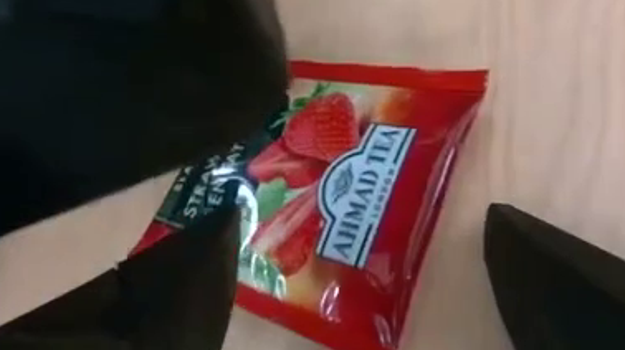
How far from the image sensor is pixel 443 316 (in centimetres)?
9.5

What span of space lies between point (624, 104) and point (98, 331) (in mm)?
91

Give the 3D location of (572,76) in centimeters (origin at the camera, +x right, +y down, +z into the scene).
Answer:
(4.9, -1.9, 10.0)

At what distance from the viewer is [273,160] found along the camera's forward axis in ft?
0.392

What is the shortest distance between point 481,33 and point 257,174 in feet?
0.188

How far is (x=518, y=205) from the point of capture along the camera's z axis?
0.096 m

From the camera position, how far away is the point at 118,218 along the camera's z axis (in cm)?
13.5

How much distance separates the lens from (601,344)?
72 millimetres

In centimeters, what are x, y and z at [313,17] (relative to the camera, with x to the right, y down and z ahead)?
(0.0, -4.0, 13.2)

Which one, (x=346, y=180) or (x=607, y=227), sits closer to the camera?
(x=607, y=227)

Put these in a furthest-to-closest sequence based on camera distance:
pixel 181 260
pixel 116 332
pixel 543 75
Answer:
pixel 543 75, pixel 181 260, pixel 116 332

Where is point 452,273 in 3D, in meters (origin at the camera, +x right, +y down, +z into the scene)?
(0.025, 0.017, 0.097)

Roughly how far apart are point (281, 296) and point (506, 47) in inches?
2.67

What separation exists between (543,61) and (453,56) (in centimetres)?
1.8

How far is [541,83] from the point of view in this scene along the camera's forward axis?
102 millimetres

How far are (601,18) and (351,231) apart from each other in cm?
6.4

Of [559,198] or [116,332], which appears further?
[559,198]

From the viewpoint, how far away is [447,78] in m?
0.109

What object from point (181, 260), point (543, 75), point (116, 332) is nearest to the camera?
point (116, 332)

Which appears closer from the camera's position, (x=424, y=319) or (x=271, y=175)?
(x=424, y=319)

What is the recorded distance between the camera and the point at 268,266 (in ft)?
0.366

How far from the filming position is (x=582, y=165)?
9.4 centimetres

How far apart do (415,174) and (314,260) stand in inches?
1.03
